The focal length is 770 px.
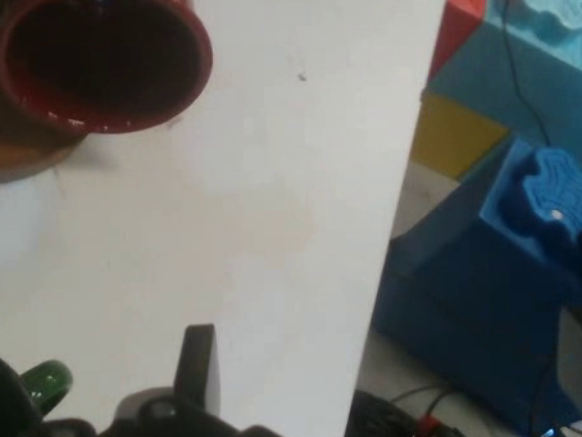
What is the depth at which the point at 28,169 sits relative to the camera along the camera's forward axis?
1.302 feet

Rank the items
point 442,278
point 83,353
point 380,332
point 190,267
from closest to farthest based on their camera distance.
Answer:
1. point 83,353
2. point 190,267
3. point 442,278
4. point 380,332

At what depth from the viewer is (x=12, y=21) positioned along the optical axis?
32.7cm

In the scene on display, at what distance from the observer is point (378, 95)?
542 mm

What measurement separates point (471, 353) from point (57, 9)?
74.7 centimetres

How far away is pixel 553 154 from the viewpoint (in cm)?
89.7

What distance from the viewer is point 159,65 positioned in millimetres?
409

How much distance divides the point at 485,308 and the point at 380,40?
1.563 ft

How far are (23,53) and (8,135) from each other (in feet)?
0.15

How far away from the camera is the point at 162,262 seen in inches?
16.21

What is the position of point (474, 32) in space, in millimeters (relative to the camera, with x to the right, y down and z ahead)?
(244, -249, 1054)

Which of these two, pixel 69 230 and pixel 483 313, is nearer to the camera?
pixel 69 230

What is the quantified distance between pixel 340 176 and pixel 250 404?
0.17 m

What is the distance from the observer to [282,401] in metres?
0.40

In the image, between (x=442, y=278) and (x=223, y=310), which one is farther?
(x=442, y=278)

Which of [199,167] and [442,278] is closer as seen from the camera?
[199,167]

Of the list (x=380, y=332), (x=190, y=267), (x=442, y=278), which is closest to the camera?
(x=190, y=267)

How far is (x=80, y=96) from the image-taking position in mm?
399

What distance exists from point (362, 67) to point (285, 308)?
8.03 inches

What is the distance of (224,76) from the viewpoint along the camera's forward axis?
0.49 m

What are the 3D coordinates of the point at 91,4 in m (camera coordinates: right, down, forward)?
(-0.114, -0.123, 0.439)

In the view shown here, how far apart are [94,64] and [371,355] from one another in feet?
2.38

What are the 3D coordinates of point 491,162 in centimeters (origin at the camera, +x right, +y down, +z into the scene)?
(24.4, -6.9, 96.5)
